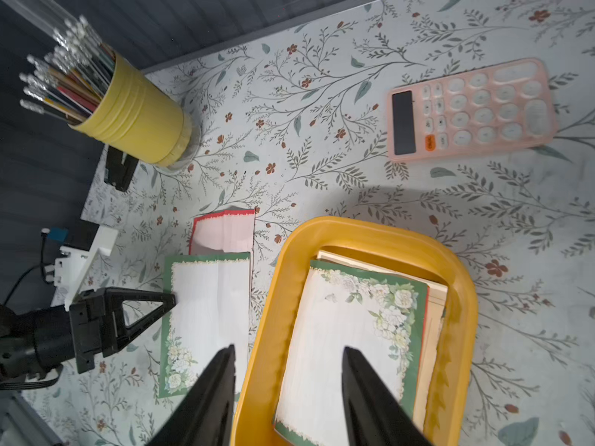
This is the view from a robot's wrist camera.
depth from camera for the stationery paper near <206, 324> From the viewpoint of this photo, the stationery paper near <206, 324> is 35cm away.
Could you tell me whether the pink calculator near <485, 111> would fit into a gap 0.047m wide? no
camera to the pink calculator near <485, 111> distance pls In camera coordinates, the pink calculator near <485, 111> has a depth of 25cm.
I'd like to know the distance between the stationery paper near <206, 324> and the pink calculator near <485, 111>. From the stationery paper near <206, 324> to the pink calculator near <485, 111> it is 41cm.
